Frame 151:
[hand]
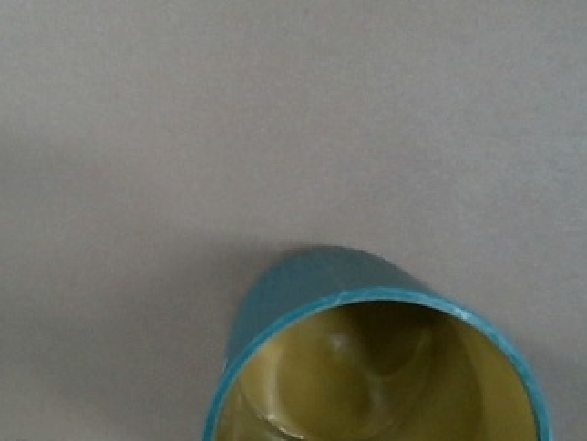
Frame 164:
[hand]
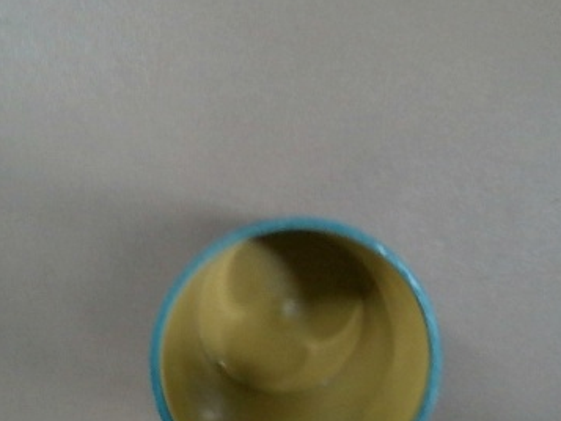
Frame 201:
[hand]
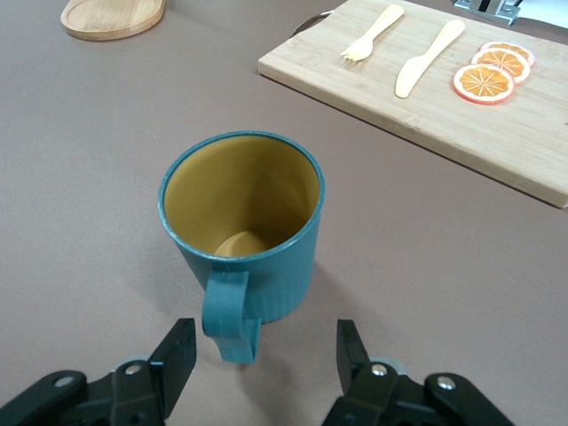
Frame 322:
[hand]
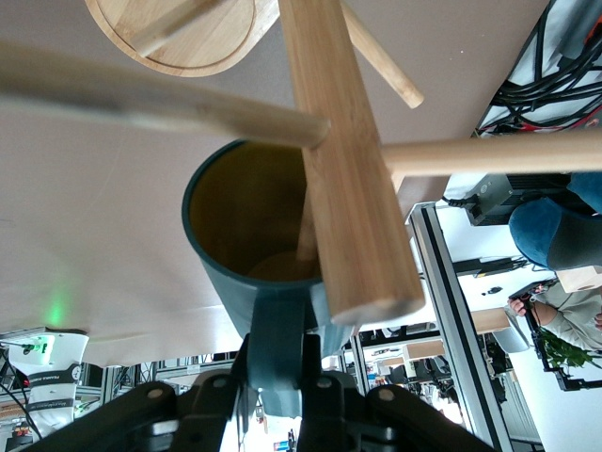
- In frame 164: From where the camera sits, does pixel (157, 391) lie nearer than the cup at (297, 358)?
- yes
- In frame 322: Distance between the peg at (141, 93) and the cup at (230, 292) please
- 8.7 cm
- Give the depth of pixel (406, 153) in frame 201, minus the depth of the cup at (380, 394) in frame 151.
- 5.7 cm
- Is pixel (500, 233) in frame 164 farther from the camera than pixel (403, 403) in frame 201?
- yes
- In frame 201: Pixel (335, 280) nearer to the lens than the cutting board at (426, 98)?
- yes
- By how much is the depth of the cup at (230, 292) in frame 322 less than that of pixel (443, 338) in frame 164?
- 12.9 cm
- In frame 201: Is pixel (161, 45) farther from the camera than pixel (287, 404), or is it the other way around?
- pixel (161, 45)
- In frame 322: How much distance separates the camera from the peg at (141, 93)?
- 6.5 cm
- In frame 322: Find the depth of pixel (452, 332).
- 55.9 cm
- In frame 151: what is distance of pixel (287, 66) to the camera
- 25.2 cm
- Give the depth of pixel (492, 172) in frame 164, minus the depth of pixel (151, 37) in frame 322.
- 9.7 cm
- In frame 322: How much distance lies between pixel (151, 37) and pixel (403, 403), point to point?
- 18.7 cm
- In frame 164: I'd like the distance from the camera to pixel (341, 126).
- 26.6 cm
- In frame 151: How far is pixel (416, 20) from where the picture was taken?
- 25.3 cm
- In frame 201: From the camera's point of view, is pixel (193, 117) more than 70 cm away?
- no
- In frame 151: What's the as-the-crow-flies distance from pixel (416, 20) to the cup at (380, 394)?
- 13.5 cm
